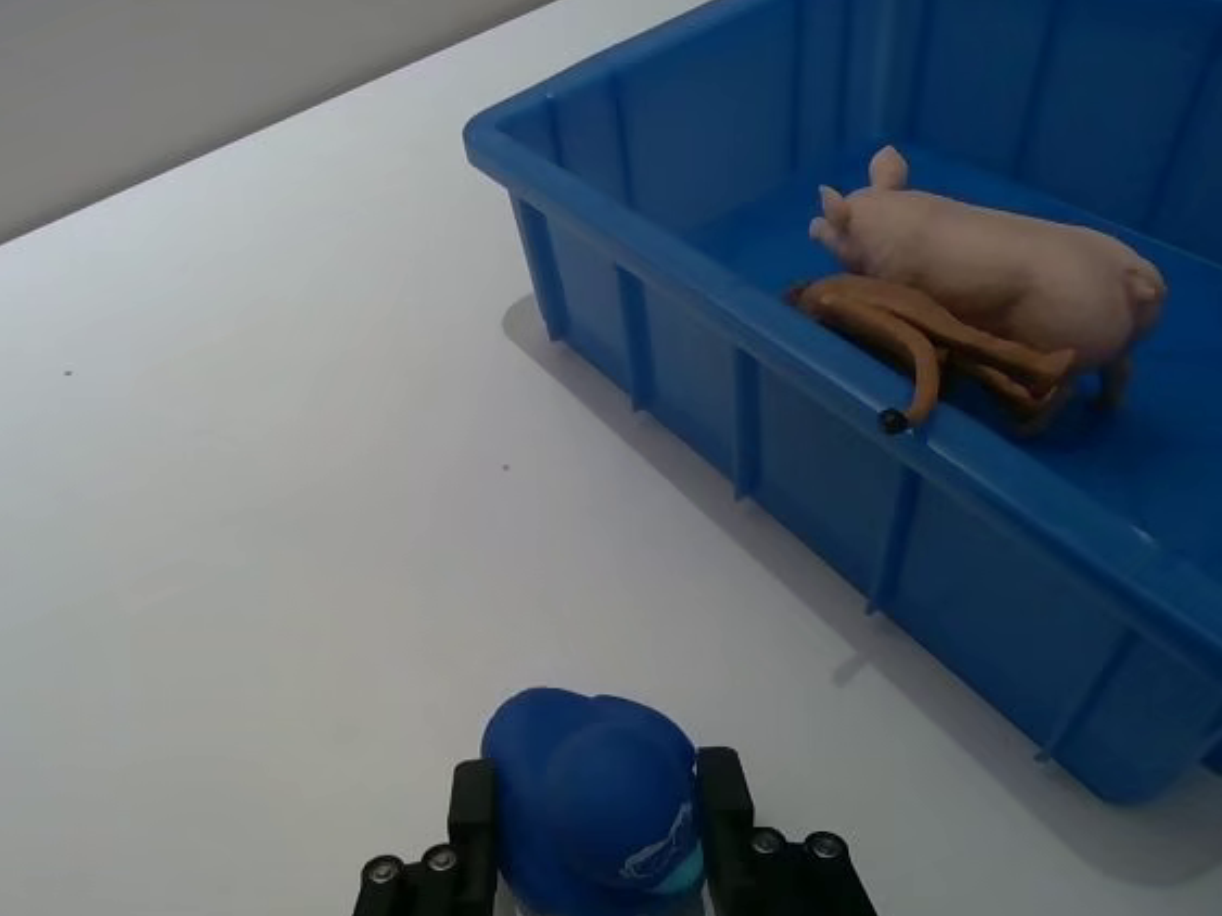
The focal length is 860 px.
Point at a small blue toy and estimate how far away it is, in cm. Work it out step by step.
Location: (591, 806)
Edge pixels: (499, 825), (698, 809)
Span in pixels = sqrt((698 - 499)^2 + (825 - 809)^2) = 200 px
Physical span: about 3.8 cm
Depth = focal length * physical span / span in pixels = 860 * 3.8 / 200 = 16.3 cm
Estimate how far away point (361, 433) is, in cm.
27.8
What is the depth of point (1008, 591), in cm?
15.3
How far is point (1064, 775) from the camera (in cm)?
17.0
